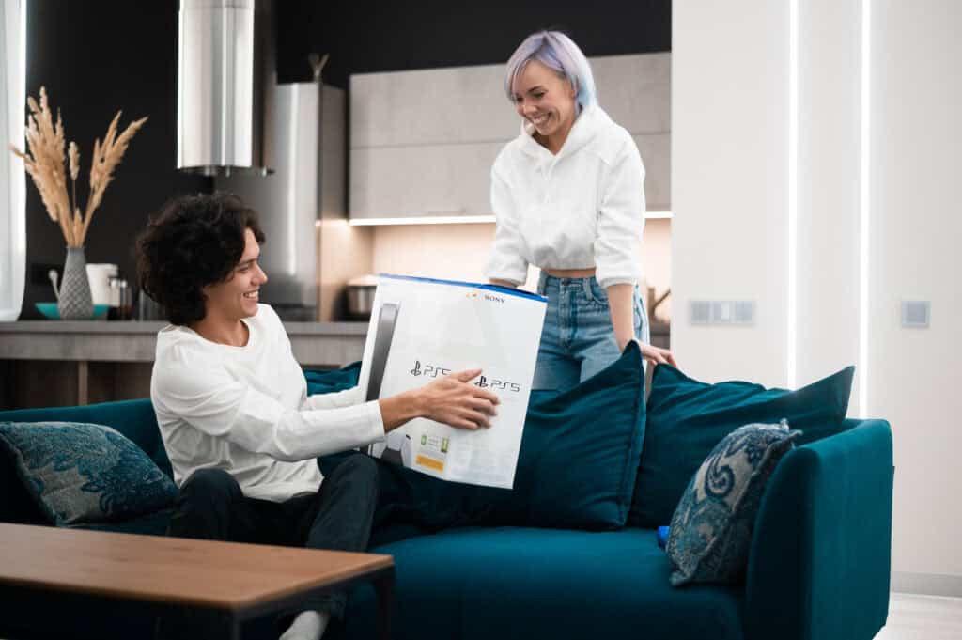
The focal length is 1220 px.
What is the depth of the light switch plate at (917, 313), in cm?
419.1
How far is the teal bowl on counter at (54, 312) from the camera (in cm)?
578.5
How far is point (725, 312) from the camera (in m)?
4.324
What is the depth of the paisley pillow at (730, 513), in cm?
207.2
